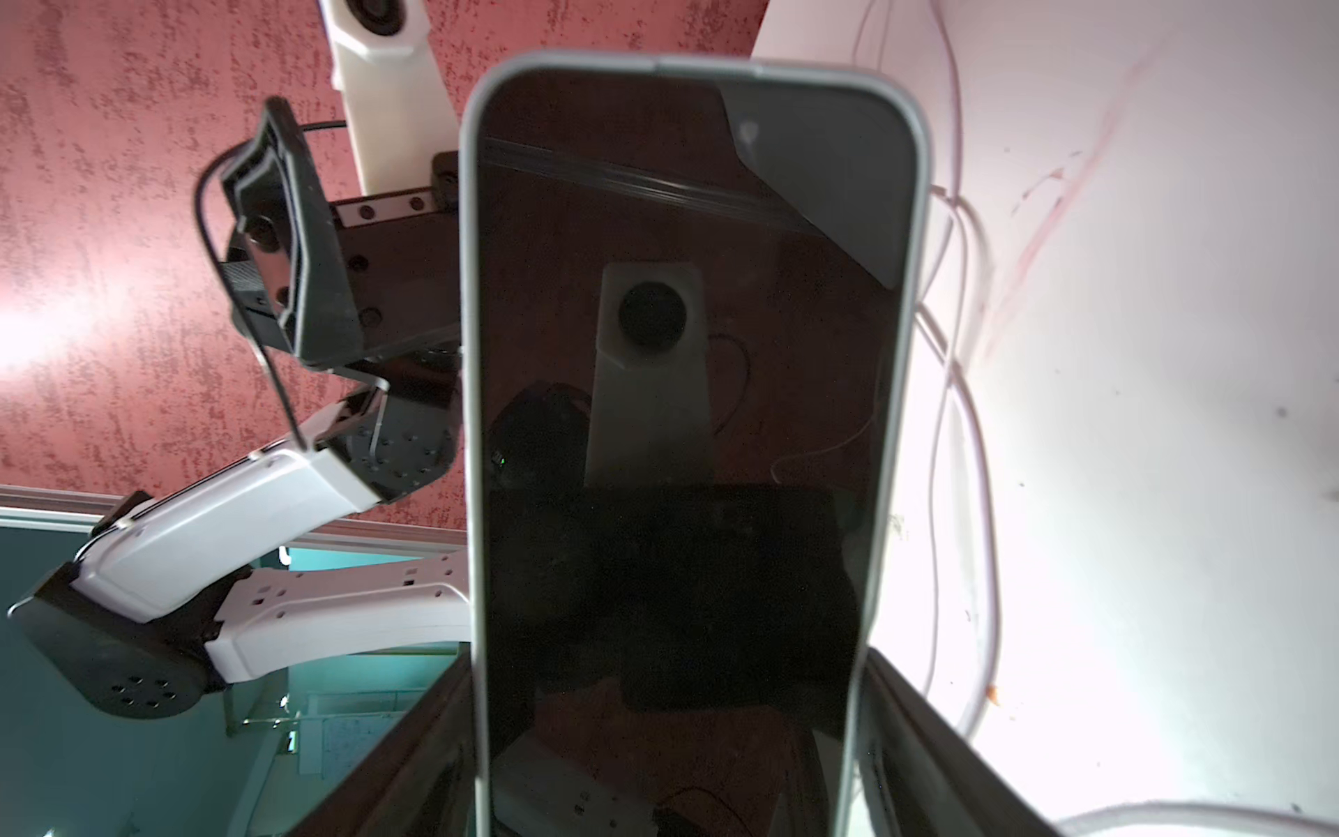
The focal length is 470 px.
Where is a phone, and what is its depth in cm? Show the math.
Position in the image: (694, 201)
Endpoints: (466, 444), (895, 444)
Size in pixels = 895 - 466 = 429 px
Actual size ≈ 7.4 cm
Depth = focal length * actual size / size in pixels = 470 * 7.4 / 429 = 8.1 cm
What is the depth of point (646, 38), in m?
0.499
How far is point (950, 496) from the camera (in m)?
0.199
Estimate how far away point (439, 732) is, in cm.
7.4
